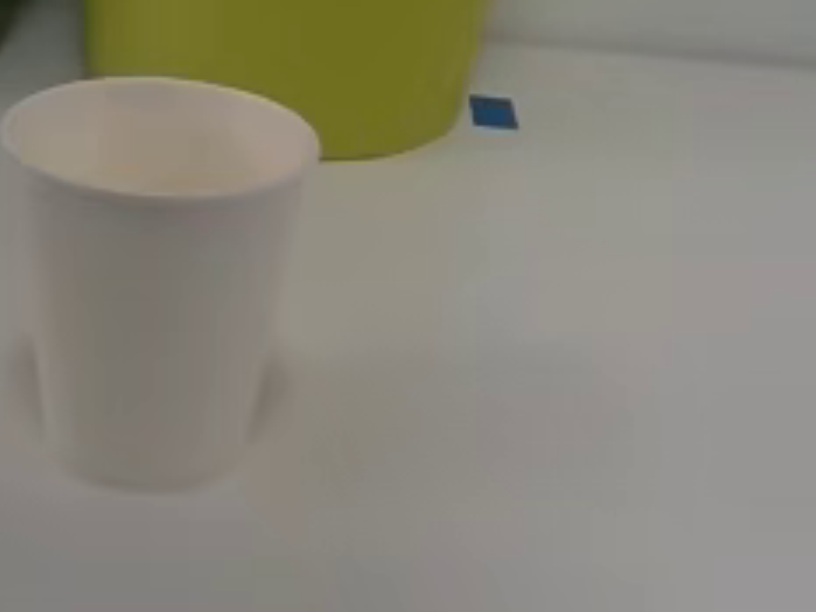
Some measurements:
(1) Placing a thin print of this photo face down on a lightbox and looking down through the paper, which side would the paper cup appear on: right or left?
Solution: right
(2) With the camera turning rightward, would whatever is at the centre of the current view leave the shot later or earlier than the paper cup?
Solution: later
